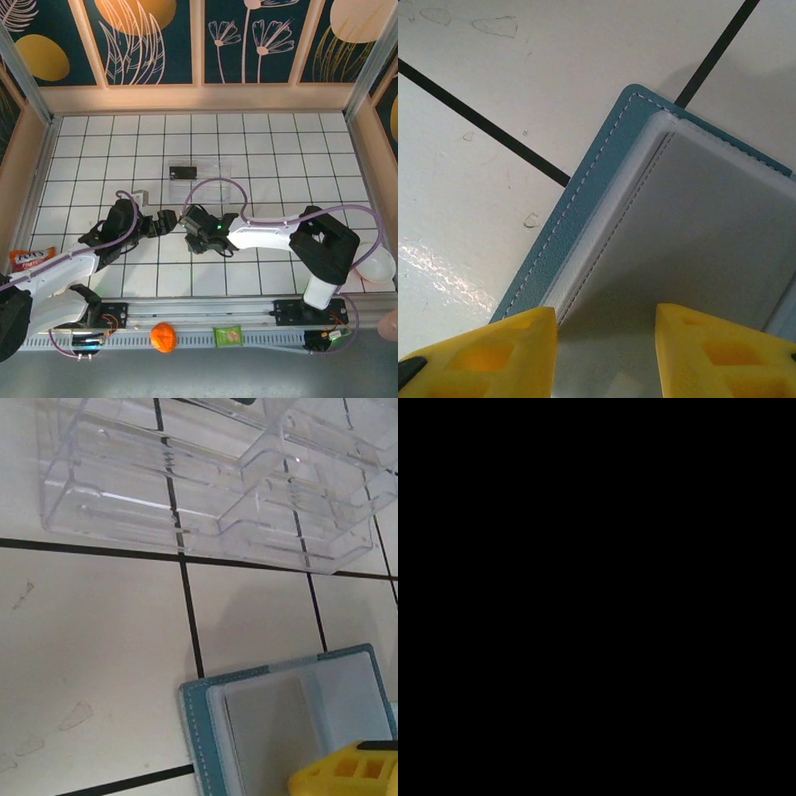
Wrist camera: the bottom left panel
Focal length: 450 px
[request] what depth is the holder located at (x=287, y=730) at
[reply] About 22.3 cm
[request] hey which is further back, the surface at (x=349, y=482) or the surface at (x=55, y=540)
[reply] The surface at (x=349, y=482)
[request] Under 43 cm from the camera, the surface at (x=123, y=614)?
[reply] Yes
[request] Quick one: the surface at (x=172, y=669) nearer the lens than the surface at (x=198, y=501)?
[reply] Yes
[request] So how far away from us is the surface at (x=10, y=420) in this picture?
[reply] About 18.8 cm
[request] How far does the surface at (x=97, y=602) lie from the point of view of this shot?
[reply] About 18.9 cm
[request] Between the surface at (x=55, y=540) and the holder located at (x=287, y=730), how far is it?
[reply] About 14.3 cm
